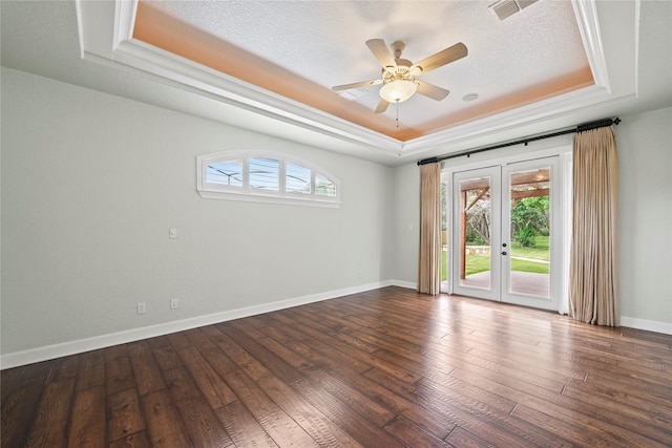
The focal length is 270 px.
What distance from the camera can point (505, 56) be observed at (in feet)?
9.30

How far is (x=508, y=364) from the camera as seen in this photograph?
2570mm

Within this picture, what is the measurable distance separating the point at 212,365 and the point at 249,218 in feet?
6.93

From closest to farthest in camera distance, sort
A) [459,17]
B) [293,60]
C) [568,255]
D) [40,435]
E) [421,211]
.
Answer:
[40,435] → [459,17] → [293,60] → [568,255] → [421,211]

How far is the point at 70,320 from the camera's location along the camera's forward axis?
2785 mm

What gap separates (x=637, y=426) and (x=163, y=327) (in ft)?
14.5

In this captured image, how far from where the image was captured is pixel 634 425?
1765 millimetres

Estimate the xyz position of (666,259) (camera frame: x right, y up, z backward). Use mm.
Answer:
(4169, -451, -3373)

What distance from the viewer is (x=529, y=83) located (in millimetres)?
3350

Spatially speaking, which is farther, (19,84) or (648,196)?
(648,196)

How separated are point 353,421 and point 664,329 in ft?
14.1

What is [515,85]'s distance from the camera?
134 inches

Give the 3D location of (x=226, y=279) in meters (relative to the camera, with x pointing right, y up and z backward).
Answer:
(-1.58, -0.80, -3.86)

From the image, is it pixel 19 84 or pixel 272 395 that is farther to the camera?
pixel 19 84

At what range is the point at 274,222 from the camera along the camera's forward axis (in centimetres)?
438

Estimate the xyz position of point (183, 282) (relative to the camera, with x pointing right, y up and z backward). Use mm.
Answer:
(-1999, -769, -3496)

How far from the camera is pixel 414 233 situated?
19.7 feet

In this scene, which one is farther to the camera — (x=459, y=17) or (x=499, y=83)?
(x=499, y=83)

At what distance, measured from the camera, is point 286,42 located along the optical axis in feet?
8.73

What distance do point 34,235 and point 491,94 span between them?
18.2 feet

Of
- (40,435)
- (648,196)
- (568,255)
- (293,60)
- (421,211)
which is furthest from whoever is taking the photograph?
(421,211)

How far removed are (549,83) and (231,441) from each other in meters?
4.82

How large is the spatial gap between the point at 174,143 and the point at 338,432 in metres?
3.64
